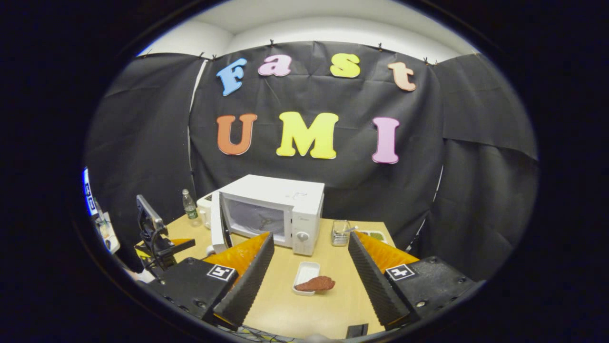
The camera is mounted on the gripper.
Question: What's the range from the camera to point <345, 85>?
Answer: That's 77.1 centimetres.

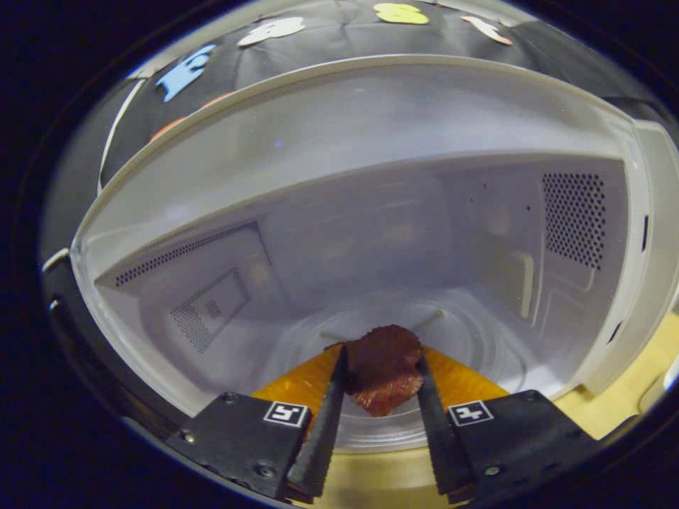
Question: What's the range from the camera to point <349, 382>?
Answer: That's 11.0 centimetres.

